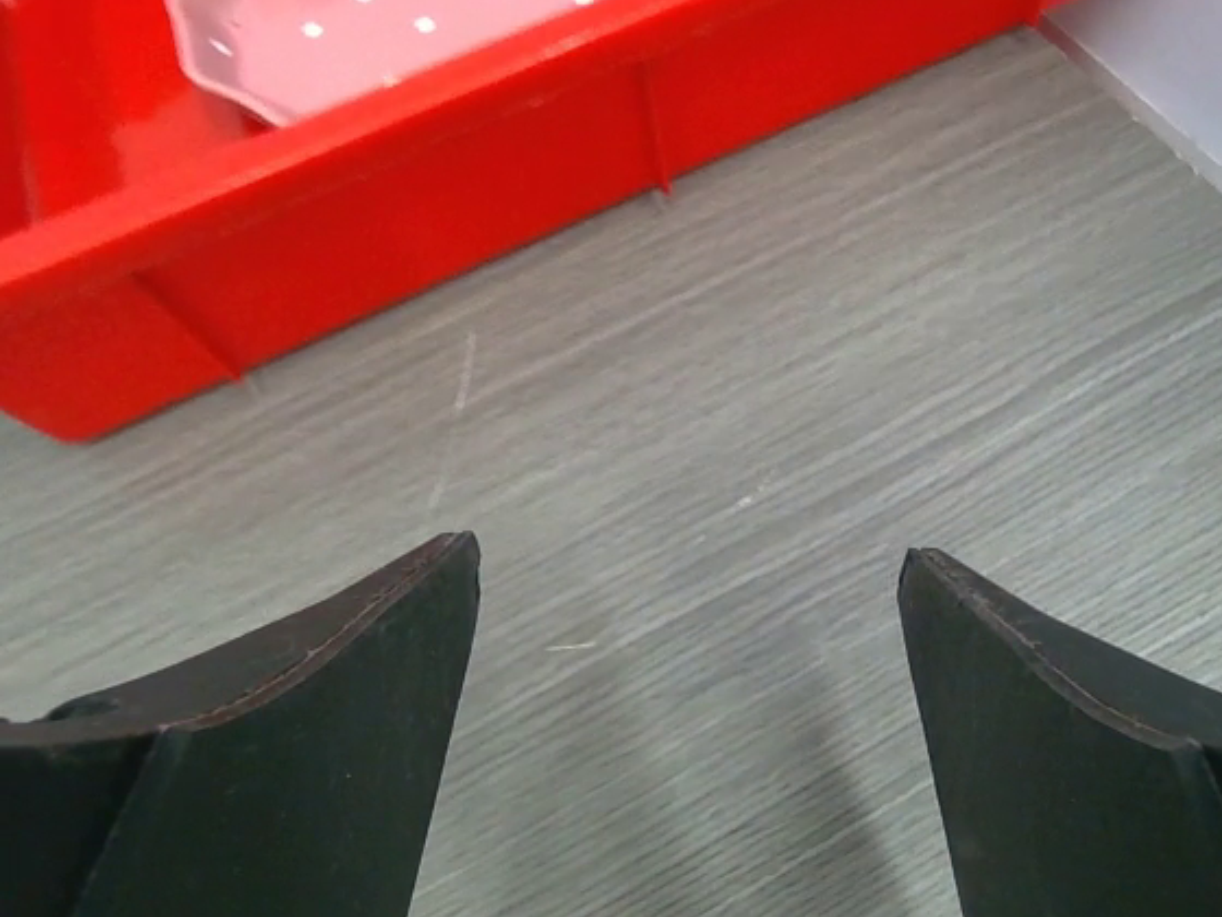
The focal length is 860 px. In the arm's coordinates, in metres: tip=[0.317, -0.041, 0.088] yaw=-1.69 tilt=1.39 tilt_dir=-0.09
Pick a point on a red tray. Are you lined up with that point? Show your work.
Red tray: at (186, 243)
Spot straight below the gripper: (728, 678)
Error right in the picture ~ -0.121 m
Error up in the picture ~ 0.085 m
Picture right, in the arm's axes = (cos(yaw), sin(yaw)) = (cos(-1.69), sin(-1.69)) = (-0.119, -0.993)
Picture up, in the arm's axes = (-sin(yaw), cos(yaw)) = (0.993, -0.119)
Move = error right * picture right + error up * picture up = -0.121 * (-0.119, -0.993) + 0.085 * (0.993, -0.119) = (0.099, 0.110) m
Goal = tip + move = (0.317, -0.041) + (0.099, 0.110) = (0.416, 0.069) m
Length of the move = sqrt(0.099**2 + 0.110**2) = 0.148 m
Lined up (within 0.02 m)? 0.148 >= 0.02, so no
